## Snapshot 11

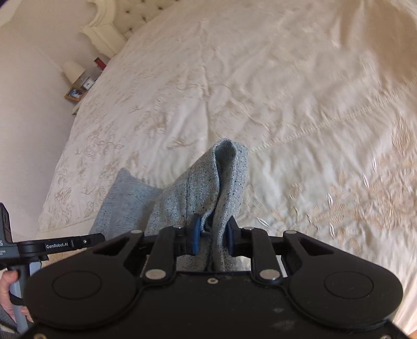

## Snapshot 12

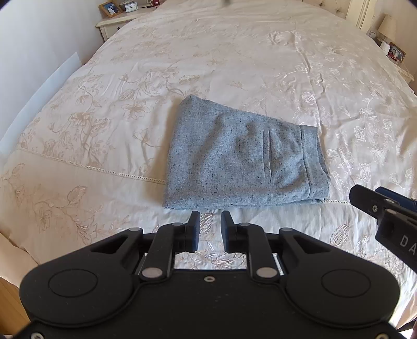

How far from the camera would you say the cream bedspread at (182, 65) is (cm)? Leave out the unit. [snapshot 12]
56.3
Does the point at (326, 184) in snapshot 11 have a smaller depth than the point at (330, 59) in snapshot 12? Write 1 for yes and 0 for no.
1
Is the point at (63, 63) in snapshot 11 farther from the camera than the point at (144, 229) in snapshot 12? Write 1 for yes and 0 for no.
1
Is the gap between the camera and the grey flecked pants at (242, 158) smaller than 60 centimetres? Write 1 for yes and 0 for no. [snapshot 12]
1
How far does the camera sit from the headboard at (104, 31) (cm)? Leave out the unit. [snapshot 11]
129.3
